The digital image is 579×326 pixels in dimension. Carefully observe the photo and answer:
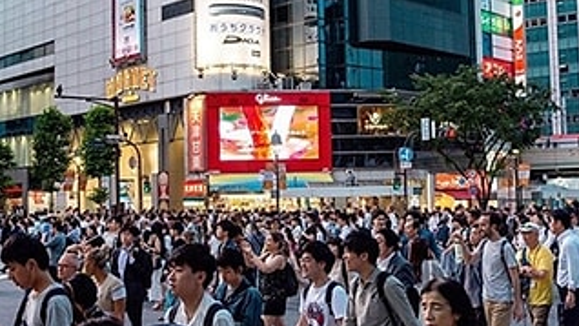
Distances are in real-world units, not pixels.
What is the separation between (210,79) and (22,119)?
23.4 meters

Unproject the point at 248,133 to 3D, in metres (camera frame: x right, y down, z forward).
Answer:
(-2.25, -1.61, 50.18)

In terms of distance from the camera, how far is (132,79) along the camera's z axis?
54992mm

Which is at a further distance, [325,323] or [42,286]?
[325,323]

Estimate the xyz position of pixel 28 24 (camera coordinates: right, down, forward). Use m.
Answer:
(-19.36, -10.25, 67.19)

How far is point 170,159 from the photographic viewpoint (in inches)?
2120

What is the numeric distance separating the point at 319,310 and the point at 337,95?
46844 millimetres

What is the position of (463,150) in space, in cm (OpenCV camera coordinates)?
(1030, -76, 5419)

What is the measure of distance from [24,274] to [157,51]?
163 feet

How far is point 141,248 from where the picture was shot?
482 inches

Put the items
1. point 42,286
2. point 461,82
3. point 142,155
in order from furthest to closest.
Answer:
point 142,155 → point 461,82 → point 42,286

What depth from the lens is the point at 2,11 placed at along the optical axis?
70.3 meters

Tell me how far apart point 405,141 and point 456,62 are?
10.2 metres

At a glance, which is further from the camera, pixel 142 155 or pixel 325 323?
pixel 142 155

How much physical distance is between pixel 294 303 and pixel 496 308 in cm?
876

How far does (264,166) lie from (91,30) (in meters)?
17.8

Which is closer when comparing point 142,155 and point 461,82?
point 461,82

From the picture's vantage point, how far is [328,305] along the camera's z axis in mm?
6715

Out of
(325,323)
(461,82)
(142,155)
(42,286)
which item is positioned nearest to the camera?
(42,286)

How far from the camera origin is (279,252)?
10.8m

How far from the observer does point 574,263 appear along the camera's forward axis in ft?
31.7

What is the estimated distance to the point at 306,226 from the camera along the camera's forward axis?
23866 millimetres

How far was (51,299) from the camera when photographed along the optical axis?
16.0 feet
